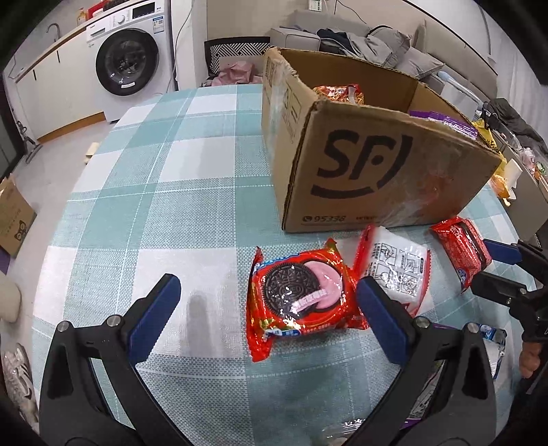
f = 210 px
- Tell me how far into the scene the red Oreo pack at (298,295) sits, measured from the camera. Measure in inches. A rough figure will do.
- About 5 in
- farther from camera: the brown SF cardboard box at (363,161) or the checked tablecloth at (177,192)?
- The checked tablecloth
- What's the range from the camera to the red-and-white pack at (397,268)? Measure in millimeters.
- About 146 mm
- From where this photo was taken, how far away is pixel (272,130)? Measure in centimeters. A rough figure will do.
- About 21 cm
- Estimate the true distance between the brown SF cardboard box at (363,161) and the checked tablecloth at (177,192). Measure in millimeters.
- About 188 mm
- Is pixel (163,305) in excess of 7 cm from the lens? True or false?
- True
